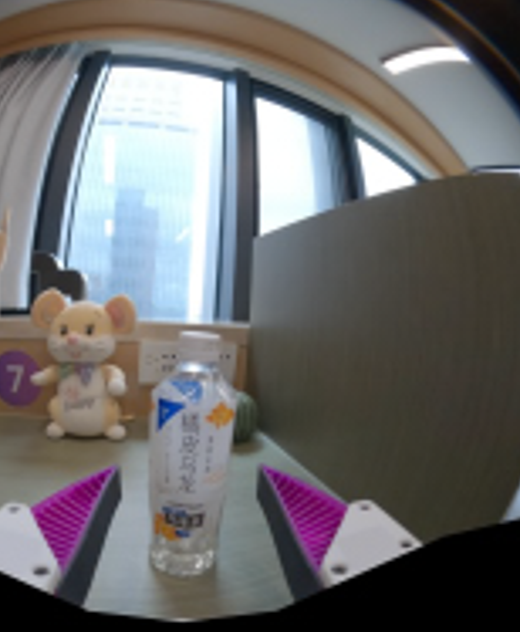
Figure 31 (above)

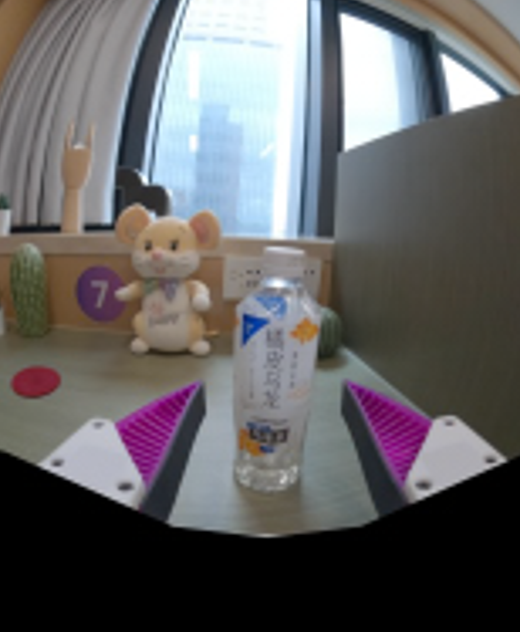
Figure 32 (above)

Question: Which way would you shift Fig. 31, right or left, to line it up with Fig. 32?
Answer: Right.

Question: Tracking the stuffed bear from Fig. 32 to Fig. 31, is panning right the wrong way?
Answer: Yes.

